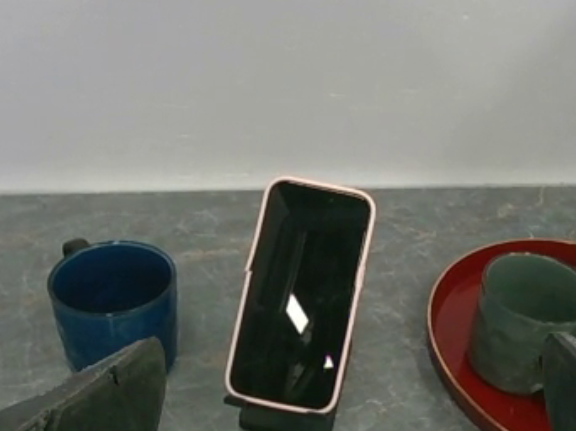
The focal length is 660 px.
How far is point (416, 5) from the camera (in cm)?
70.3
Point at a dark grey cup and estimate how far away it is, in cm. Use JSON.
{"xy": [536, 297], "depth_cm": 56.3}
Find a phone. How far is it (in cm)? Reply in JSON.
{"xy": [314, 226], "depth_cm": 43.7}
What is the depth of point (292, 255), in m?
0.437
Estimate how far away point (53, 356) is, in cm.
52.6
